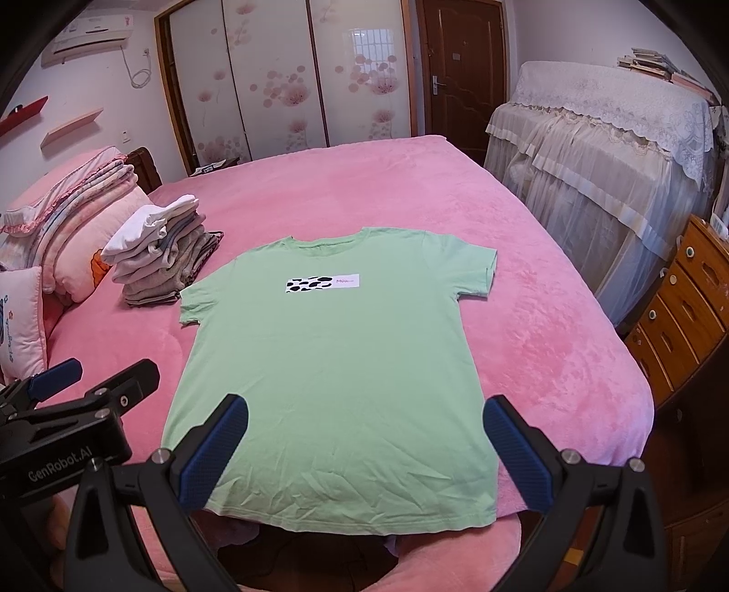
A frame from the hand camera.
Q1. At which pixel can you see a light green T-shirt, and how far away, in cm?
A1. (337, 364), 37 cm

